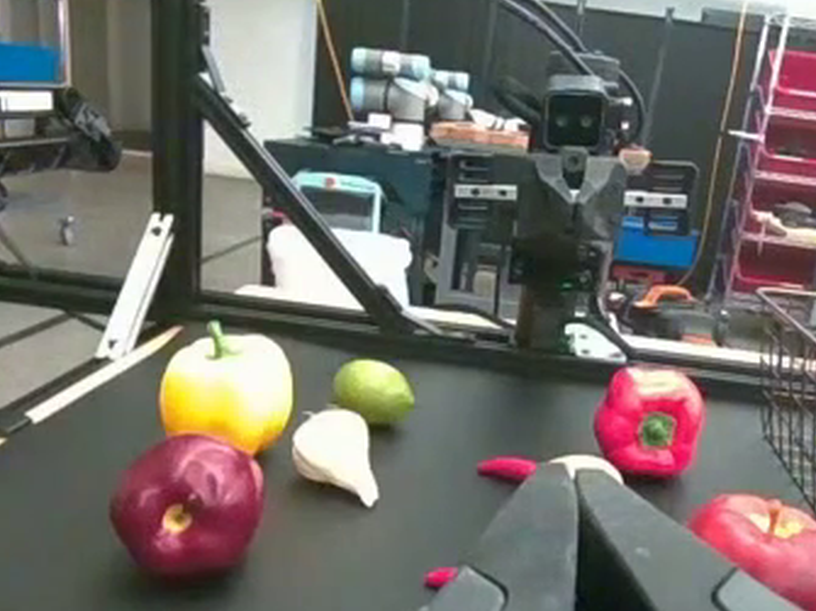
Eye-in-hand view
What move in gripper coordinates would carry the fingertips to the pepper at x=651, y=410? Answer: right 9.1 cm / down 16.4 cm / forward 40.5 cm
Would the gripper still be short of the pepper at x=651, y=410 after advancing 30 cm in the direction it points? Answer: yes
